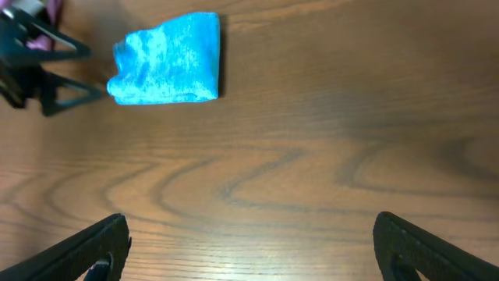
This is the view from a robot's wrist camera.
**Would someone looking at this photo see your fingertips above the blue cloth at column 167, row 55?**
No.

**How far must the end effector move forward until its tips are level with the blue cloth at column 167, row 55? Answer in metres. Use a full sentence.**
The remaining forward travel before the fingers are even with the blue cloth is 0.280 meters.

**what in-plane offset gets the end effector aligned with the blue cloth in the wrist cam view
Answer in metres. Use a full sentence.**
The end effector points straight at the blue cloth after shifting 0.109 meters to the left and 0.033 meters up.

